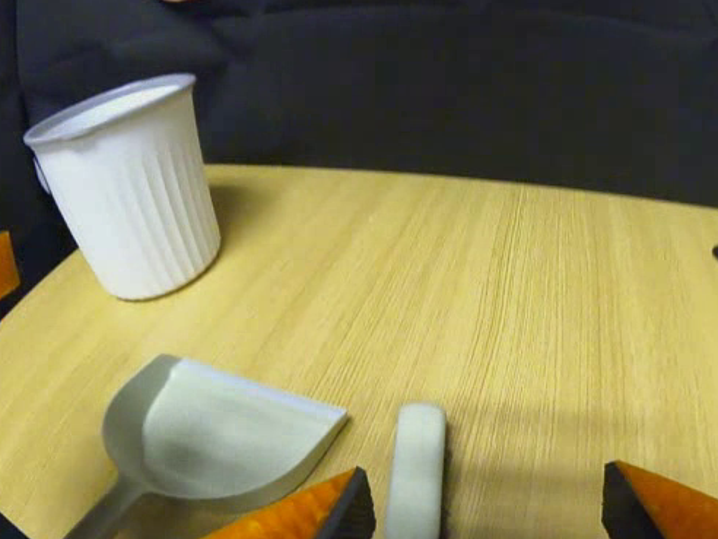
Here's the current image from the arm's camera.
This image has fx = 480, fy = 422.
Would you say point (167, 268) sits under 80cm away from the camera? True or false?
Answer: true
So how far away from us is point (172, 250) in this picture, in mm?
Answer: Depth: 386mm.
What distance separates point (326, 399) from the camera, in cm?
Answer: 29.5cm or so.
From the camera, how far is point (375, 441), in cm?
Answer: Roughly 26.3cm from the viewpoint.
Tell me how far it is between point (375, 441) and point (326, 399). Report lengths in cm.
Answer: It comes to 4.8cm.
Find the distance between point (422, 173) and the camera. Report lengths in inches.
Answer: The depth is 21.4in.
